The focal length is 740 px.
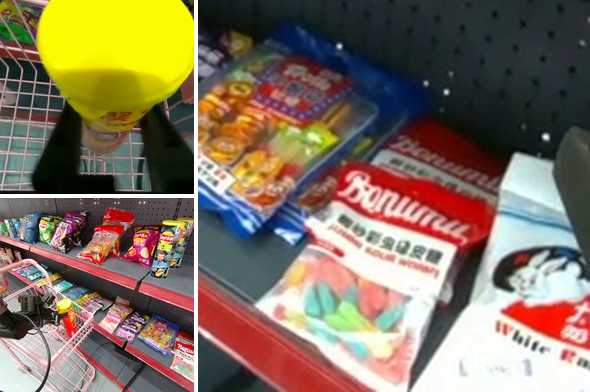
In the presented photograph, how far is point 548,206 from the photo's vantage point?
596 millimetres

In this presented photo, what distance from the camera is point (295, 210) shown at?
609 millimetres

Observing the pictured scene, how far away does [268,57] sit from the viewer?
0.72 m

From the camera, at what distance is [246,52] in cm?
72.9

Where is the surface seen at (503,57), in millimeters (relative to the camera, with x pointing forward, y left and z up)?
(681, -89, 120)

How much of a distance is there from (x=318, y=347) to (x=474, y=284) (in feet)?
0.40

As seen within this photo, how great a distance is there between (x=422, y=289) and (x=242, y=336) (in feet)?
0.45

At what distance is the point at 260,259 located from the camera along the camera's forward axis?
58.1 cm

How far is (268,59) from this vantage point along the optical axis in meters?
0.72

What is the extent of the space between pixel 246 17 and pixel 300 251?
333mm

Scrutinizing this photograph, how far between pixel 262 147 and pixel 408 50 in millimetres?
183

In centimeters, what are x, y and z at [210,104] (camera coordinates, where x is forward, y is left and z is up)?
(66.0, 16.7, 8.3)

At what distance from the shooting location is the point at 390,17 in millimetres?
713

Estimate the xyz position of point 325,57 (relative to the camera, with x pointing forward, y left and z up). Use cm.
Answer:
(73.2, 6.9, 13.6)

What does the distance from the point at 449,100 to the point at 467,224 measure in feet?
0.65

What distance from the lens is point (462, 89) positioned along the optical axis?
0.72 m

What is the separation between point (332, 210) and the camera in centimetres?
58.9
